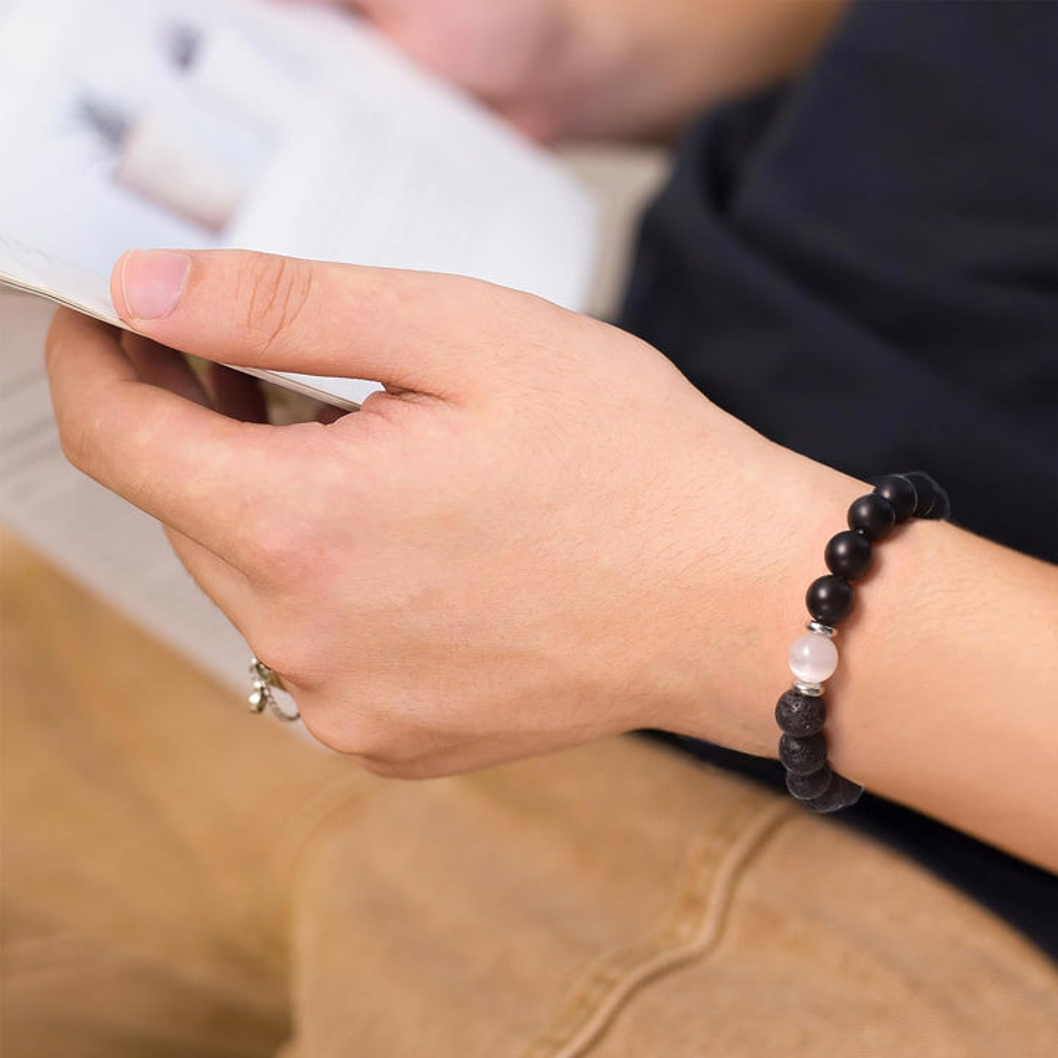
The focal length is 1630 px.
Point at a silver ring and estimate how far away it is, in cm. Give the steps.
Position in the image: (268, 692)
Opposite edges: (250, 657), (287, 722)
Span in the image = √((287 - 250)² + (722 - 657)²) = 75 px
True span ≈ 1.3 cm
Depth = focal length · true span / span in the image = 1630 · 1.3 / 75 = 28.3 cm
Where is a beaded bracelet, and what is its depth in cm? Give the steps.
Position in the image: (823, 631)
Opposite edges: (791, 792), (891, 475)
Span in the image = √((891 - 791)² + (792 - 475)²) = 332 px
True span ≈ 5.5 cm
Depth = focal length · true span / span in the image = 1630 · 5.5 / 332 = 27.0 cm
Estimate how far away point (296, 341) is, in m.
0.258
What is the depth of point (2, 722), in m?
0.385
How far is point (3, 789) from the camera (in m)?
0.381
